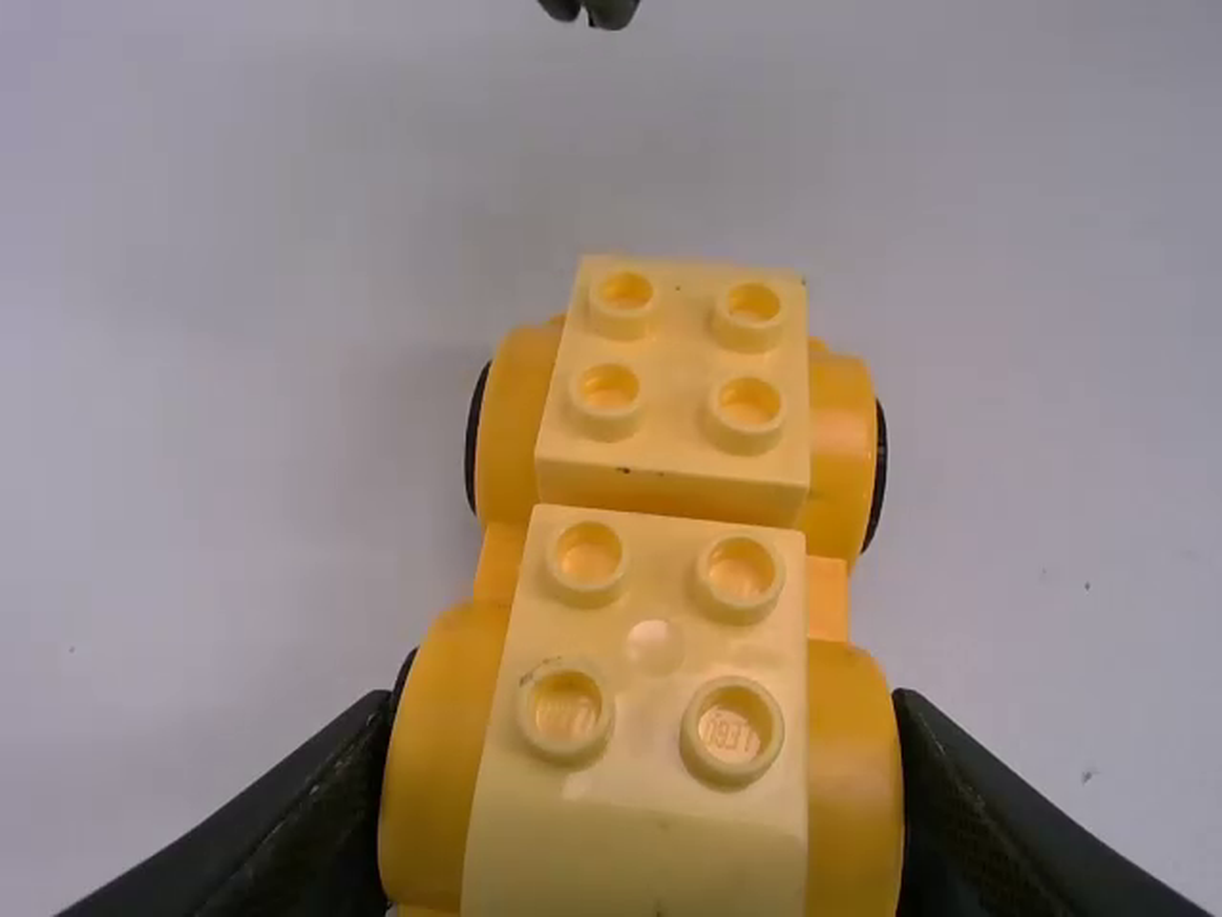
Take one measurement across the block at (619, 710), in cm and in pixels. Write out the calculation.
Real size ≈ 3.1 cm
Edges: (491, 710), (806, 710)
Size in the image = 806 − 491 = 315 px
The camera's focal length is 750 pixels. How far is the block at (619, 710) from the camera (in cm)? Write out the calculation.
Distance = focal length × real size ÷ size in the image = 750 × 3.1 ÷ 315 = 7.4 cm
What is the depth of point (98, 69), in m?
0.20
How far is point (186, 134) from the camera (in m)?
0.18
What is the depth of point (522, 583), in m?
0.08
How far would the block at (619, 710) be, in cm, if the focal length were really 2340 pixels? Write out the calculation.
Distance = focal length × real size ÷ size in the image = 2340 × 3.1 ÷ 315 = 23.0 cm
